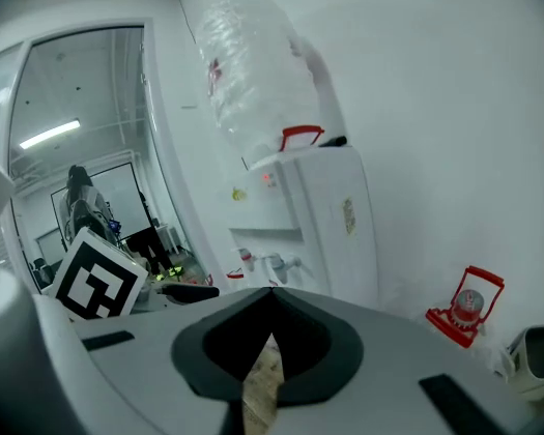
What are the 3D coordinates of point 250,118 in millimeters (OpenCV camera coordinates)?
(-41, -179, 251)

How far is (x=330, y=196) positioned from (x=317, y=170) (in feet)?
0.16

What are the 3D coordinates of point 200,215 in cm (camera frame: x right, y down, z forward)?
(-38.2, -0.5, 80.0)

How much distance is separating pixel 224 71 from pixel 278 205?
0.974ft

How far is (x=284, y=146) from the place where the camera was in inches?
10.90

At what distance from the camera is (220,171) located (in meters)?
0.84

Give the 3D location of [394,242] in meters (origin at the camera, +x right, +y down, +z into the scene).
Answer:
(0.344, 0.078, 0.374)

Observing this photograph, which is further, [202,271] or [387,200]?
[202,271]

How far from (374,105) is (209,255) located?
3.076 ft

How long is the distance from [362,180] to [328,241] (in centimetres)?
21.6

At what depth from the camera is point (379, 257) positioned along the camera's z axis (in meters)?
0.42

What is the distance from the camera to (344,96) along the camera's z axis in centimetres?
31.3

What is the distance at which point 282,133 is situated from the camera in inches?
10.34

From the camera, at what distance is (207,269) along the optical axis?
825 millimetres

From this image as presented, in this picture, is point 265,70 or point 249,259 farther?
point 249,259

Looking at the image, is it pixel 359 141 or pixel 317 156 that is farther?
pixel 359 141

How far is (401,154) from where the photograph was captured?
0.937 feet

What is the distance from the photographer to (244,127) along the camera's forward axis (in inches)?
10.66

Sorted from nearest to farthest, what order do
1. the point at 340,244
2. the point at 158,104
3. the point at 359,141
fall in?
the point at 340,244 → the point at 359,141 → the point at 158,104

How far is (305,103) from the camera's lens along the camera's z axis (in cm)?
25.8

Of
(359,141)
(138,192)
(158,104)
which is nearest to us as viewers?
(359,141)

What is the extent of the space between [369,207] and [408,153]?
6.64 inches

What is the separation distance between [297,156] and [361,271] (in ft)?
1.04
